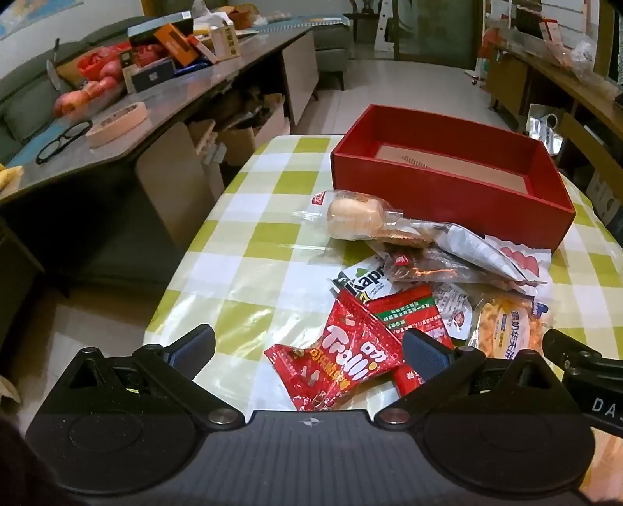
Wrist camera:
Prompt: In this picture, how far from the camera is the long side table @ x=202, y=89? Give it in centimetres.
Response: 37 cm

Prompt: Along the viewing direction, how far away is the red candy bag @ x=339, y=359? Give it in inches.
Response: 9 in

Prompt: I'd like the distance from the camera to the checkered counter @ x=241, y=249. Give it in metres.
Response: 0.33 m

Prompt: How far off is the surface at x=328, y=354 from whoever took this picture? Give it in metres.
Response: 0.22 m

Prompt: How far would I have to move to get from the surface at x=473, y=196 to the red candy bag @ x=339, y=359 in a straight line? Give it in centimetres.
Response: 21 cm

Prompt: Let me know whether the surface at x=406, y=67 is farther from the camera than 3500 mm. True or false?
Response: false

